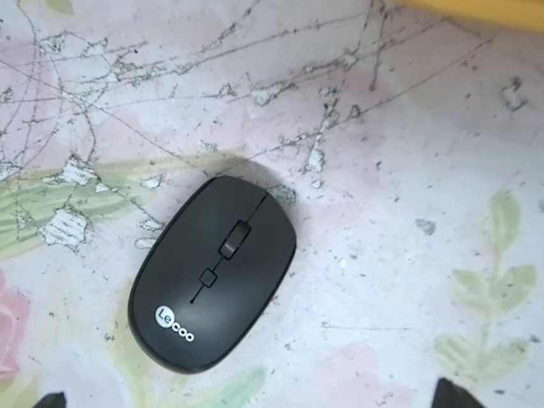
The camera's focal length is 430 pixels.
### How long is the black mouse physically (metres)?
0.090 m

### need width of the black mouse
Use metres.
0.057 m

